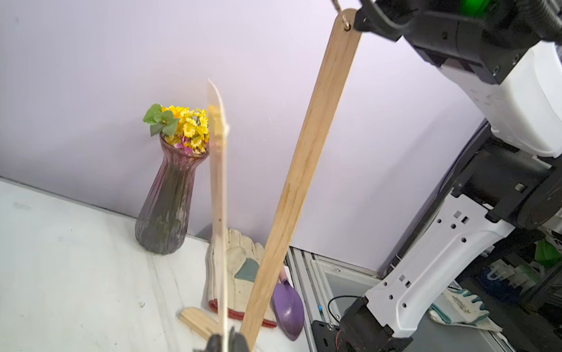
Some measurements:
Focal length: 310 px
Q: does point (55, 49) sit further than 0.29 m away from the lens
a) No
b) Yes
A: b) Yes
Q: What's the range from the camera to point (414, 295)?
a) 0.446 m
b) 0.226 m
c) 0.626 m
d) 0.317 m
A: a) 0.446 m
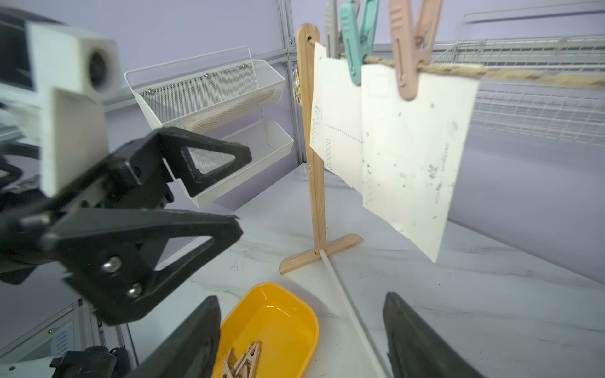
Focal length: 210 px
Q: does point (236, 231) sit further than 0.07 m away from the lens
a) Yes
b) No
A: a) Yes
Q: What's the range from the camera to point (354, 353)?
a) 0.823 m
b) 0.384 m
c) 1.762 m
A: b) 0.384 m
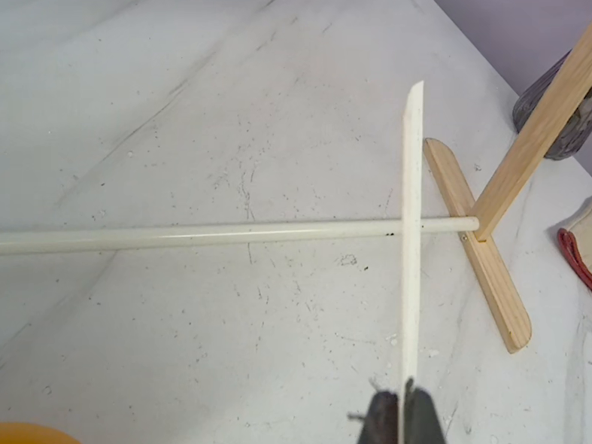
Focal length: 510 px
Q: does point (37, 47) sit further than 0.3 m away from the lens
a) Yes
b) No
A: a) Yes
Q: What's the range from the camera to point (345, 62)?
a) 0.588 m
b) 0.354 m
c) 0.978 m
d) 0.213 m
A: a) 0.588 m
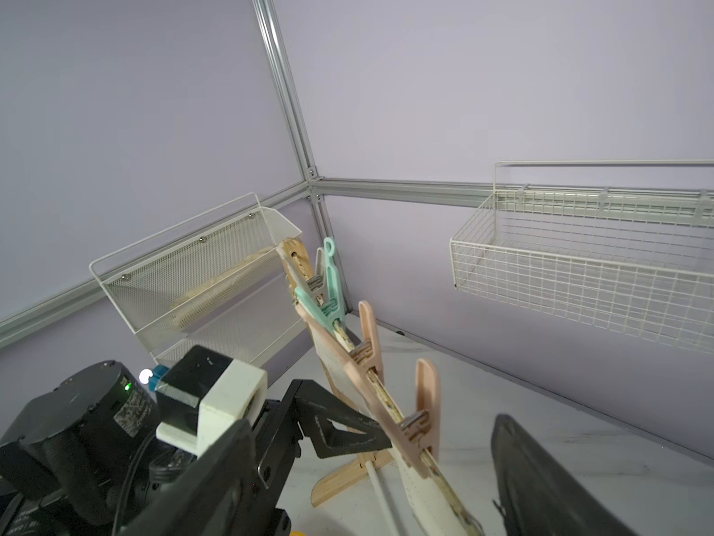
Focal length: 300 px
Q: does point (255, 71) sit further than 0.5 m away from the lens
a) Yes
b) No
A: a) Yes
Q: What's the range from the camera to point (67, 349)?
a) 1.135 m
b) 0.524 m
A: b) 0.524 m
